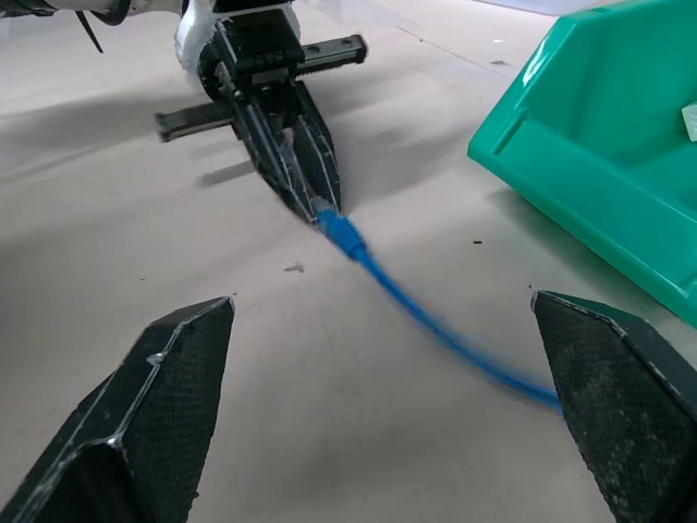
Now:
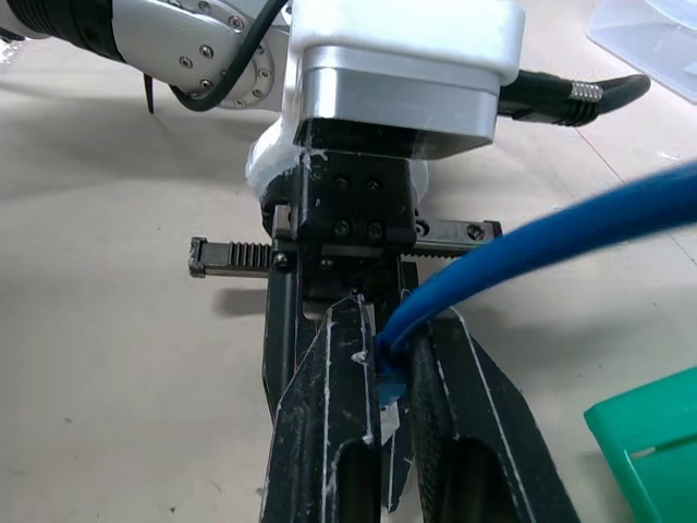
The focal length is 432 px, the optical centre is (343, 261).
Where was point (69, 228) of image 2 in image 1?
[81, 198]
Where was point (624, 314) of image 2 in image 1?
hidden
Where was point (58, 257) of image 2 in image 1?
[82, 214]
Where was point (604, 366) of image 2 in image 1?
hidden
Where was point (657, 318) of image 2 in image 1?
hidden
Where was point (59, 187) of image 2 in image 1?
[61, 180]
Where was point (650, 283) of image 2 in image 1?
hidden
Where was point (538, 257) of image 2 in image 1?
on the gripper
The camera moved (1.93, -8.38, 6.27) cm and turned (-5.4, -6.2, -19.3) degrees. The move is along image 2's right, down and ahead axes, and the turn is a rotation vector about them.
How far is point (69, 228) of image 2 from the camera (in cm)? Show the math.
Match in image 1: (81, 198)
Lens distortion: small
Corrected for the turn = (81, 198) rotated by (5.4, 6.2, 19.3) degrees = (175, 87)
Parallax in y = 87 - 228 = -141 px
Pixels from centre = 87 - 261 = -174 px
Depth = (focal length · move down - pixels from centre · move ahead) / parallax = (432 · (-8.38) - (-174) · 6.27) / (-141) = (-3620.16 - (-1090.98)) / (-141) = -2529.18 / (-141) = 17.9 cm
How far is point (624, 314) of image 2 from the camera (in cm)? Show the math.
Match in image 1: hidden, so can't triangulate
Depth by eye ≈ 17.5 cm
